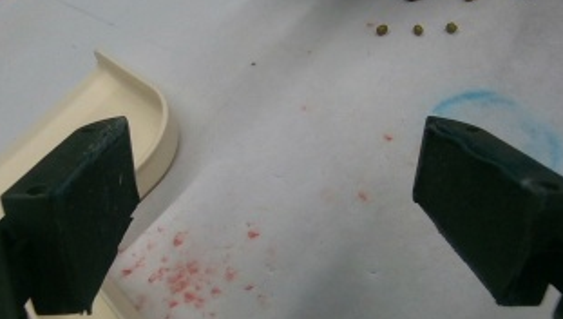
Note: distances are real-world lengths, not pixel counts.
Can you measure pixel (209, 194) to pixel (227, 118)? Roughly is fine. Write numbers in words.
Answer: Four centimetres
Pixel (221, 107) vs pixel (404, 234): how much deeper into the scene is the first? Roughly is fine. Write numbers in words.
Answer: Five centimetres
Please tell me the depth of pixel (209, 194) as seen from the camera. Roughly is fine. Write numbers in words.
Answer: Seventeen centimetres
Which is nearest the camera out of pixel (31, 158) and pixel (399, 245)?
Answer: Pixel (399, 245)
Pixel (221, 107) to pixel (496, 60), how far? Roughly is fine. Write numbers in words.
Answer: Thirteen centimetres
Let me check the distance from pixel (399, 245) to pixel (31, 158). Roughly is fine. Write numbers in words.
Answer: Nineteen centimetres
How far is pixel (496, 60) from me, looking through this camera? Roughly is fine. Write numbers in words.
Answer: Eighteen centimetres
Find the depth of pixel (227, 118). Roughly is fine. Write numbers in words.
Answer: Nineteen centimetres
